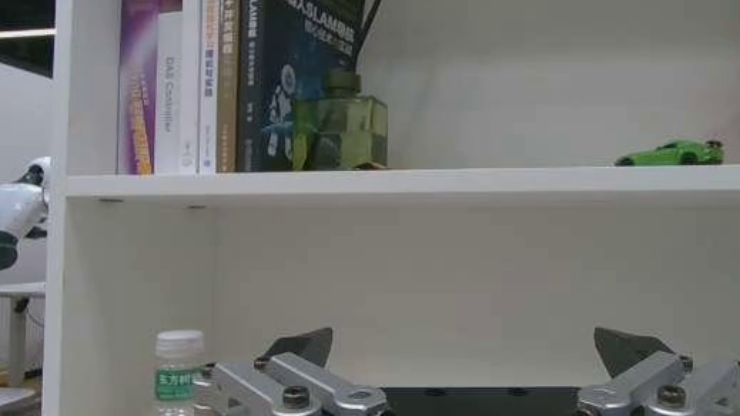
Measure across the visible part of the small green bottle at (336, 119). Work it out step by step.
Physical size ≈ 9.7 cm
Edges: (294, 119), (387, 119)
Size in pixels = 387 - 294 = 93 px
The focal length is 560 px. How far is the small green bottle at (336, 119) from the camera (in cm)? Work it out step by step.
Distance from the camera = focal length × physical size / size in pixels = 560 × 9.7 / 93 = 58.4 cm
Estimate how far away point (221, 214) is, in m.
0.72
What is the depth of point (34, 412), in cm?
270.1
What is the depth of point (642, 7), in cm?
63.6
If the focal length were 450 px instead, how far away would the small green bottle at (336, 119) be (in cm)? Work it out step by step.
Distance from the camera = focal length × physical size / size in pixels = 450 × 9.7 / 93 = 46.9 cm
